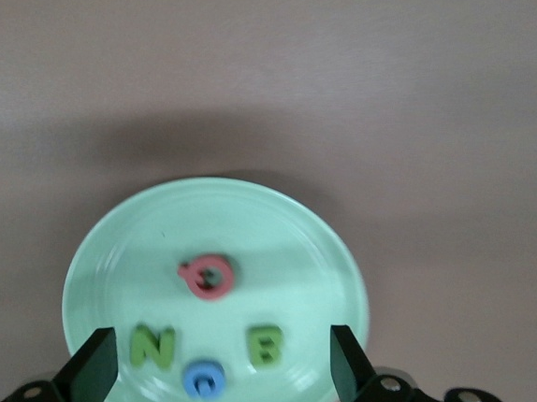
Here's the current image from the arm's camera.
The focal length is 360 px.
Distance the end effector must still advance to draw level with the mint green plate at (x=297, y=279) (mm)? 83 millimetres.
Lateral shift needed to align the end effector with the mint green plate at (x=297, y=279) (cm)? 4.6 centimetres to the right.
